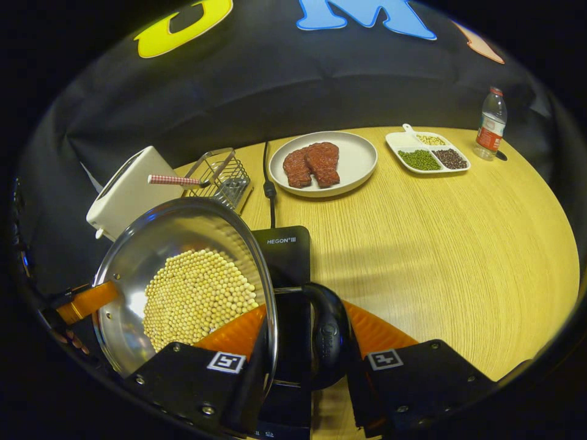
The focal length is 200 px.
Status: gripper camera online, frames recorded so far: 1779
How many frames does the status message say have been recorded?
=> The status message says 1779 frames have been recorded.
What's the camera's distance to the black induction cooktop at <288, 250>?
=> About 0.204 m.
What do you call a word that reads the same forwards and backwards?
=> A palindrome.
Given the divided dish at <429, 156> and the spot at pixel <361, 300>, return the one closer to the camera.
=> The spot at pixel <361, 300>.
What's the camera depth reading for the wooden bench at <460, 244>?
=> About 0.199 m.
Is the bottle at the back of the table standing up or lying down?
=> Standing upright.
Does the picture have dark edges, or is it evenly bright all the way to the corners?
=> Dark edges, especially the corners.
How far does the divided dish at <429, 156> sit from the black induction cooktop at <288, 250>?
=> About 0.342 m.
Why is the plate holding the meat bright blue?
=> It isn't blue; it's whitish.
